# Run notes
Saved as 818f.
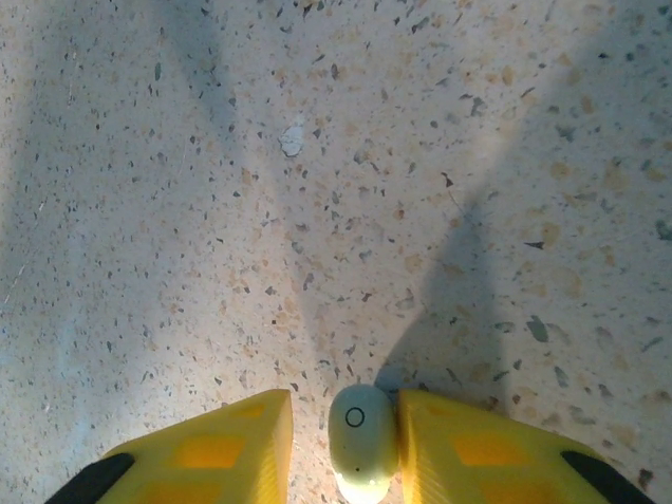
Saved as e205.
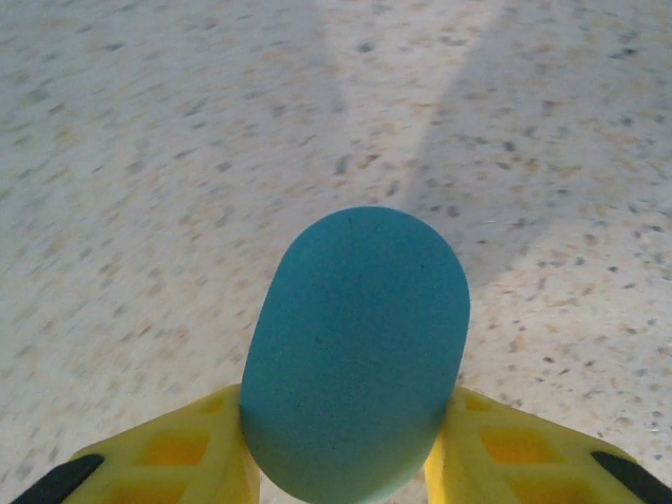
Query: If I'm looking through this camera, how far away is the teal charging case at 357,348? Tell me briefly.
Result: The teal charging case at 357,348 sits about 7.8 cm away.
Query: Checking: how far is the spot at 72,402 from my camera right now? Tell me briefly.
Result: Depth: 12.1 cm.
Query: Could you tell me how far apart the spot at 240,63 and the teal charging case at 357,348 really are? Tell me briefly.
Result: Best guess: 9.4 cm.
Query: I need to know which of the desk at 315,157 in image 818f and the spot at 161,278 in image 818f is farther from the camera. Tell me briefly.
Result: Looks like the spot at 161,278 in image 818f.
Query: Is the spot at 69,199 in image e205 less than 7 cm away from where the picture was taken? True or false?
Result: false
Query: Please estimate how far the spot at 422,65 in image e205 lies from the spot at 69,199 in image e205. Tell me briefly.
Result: 11.3 cm or so.
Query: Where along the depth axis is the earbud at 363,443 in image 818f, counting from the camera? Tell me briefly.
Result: It's roughly 8.7 cm from the lens.
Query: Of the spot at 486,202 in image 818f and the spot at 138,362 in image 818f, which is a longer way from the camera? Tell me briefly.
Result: The spot at 138,362 in image 818f, it's more distant.
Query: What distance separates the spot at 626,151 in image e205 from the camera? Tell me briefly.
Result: Approximately 11.4 cm.
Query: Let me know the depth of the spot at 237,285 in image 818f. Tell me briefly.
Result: The camera is 12.2 cm from the spot at 237,285 in image 818f.
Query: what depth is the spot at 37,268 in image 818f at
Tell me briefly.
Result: I'd estimate 19.6 cm.
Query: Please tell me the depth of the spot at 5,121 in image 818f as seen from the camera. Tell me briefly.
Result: 20.7 cm from the camera.
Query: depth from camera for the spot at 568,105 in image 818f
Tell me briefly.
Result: It's 7.3 cm away.
